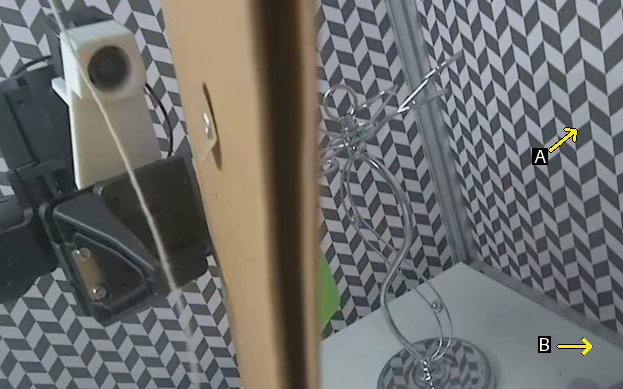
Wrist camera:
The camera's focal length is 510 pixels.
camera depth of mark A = 579 millimetres.
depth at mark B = 639 millimetres.
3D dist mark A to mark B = 250 millimetres.
